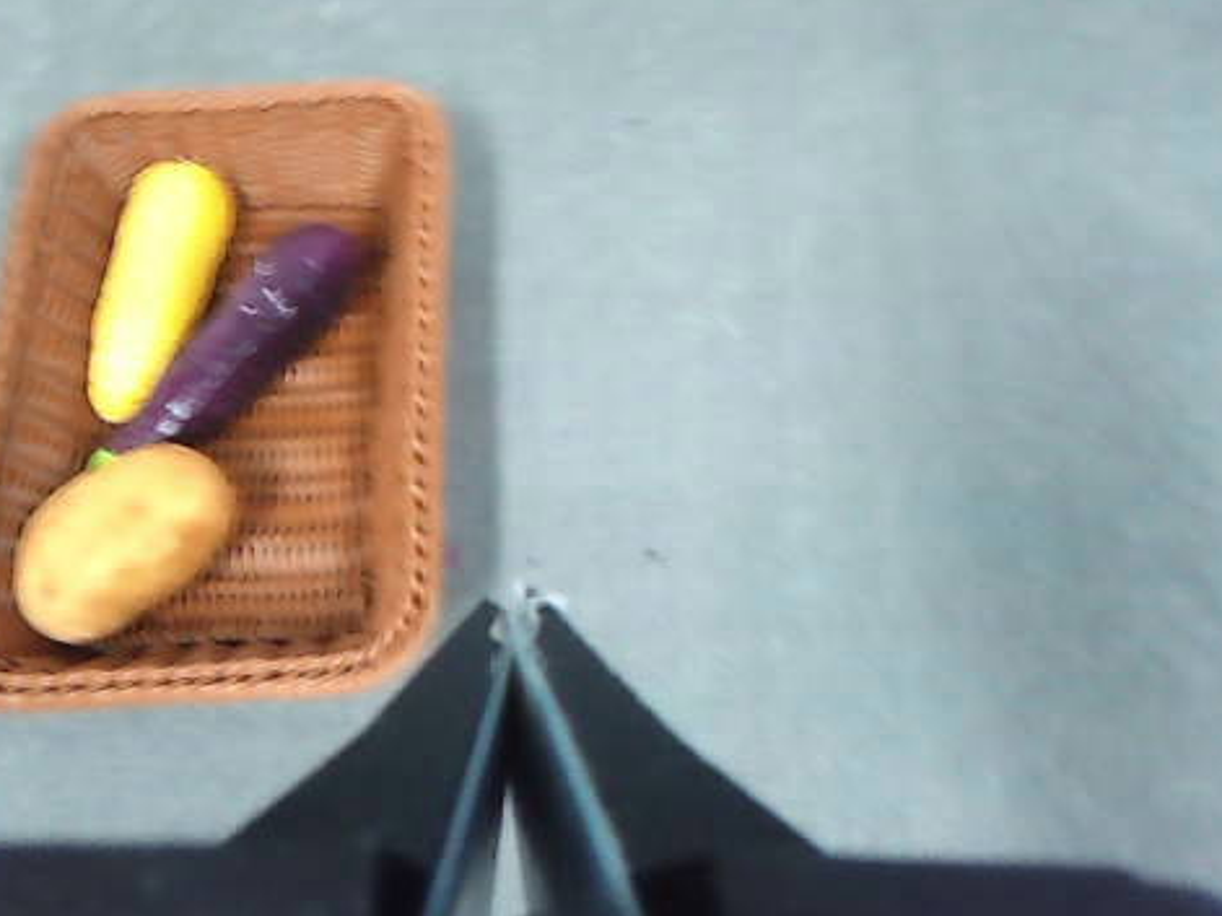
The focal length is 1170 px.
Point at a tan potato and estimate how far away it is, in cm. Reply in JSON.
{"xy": [146, 520], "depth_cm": 44.7}
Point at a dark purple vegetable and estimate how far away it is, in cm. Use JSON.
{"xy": [284, 304], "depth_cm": 50.9}
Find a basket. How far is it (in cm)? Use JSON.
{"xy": [312, 603], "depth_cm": 49.6}
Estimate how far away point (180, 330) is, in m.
0.520
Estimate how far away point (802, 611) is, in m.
0.493
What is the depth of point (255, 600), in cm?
49.8
